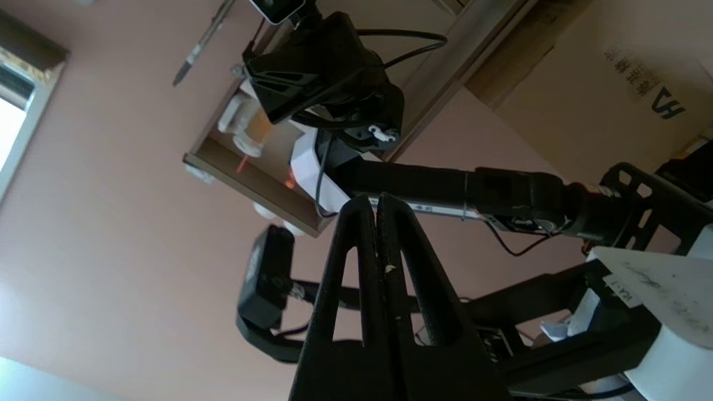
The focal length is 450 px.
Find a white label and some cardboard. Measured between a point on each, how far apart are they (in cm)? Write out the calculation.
White label: at (612, 280), depth ≈ 39.0 cm
Cardboard: at (560, 90), depth ≈ 125.8 cm
Difference across the image ≈ 57.9 cm
Depth difference = 125.8 − 39.0 = 86.8 cm
Distance = √(difference across the image² + depth difference²) = √(57.9² + 86.8²) = 104.3 cm
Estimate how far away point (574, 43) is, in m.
1.197
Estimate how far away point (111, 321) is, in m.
1.865
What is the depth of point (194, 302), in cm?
184.5
